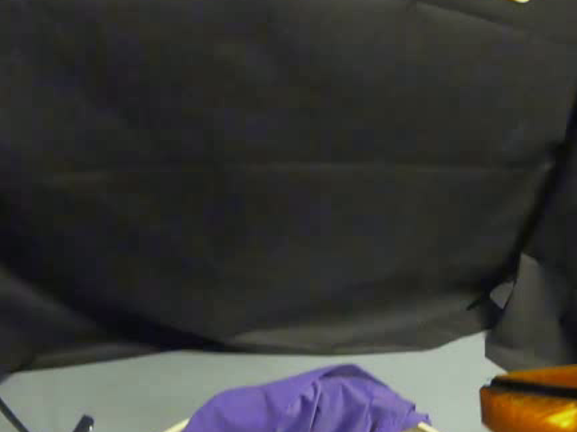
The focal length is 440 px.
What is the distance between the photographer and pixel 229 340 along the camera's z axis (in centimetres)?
98.4

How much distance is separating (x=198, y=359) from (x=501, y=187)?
0.86 m

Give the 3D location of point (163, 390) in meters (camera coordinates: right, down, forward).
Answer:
(-0.282, 0.446, 0.863)

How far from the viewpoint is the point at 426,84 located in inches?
28.31

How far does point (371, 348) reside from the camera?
1021mm

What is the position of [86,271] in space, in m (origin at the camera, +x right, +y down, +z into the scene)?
(-0.403, 0.120, 0.775)

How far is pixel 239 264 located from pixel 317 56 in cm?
48.3

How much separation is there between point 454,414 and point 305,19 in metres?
1.01

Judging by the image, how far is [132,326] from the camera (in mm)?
893

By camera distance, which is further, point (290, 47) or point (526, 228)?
point (526, 228)

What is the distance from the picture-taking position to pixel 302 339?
98.3cm

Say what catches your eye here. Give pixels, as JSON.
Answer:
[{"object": "purple garment", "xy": [294, 420]}]

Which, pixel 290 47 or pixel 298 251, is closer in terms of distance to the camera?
pixel 290 47

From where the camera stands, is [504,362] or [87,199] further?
[504,362]

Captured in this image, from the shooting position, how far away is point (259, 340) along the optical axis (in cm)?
97.4

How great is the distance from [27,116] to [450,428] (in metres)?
1.14

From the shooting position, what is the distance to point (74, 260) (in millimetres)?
754

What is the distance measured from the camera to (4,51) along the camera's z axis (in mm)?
509
